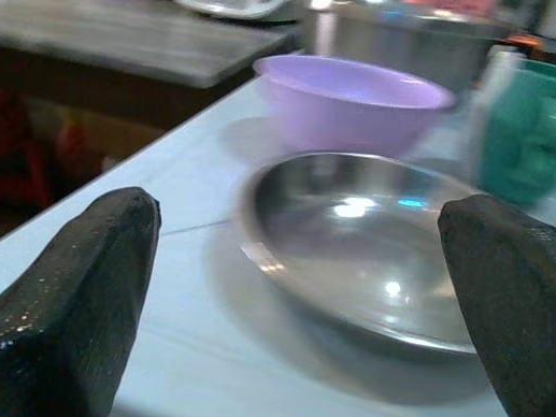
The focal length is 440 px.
The steel plate at pixel (370, 244) lies at a distance from the spot at (155, 63) of about 402 millimeters.
The actual distance between the spot at (359, 327) and the spot at (199, 392) is close to 62 millimeters.
From the lens, the spot at (85, 45) is about 548 millimeters away.
The distance between the lens and the steel plate at pixel (370, 244) is 241 millimeters.
Of the spot at (513, 98) and the spot at (155, 63), the one nearer the lens is the spot at (513, 98).
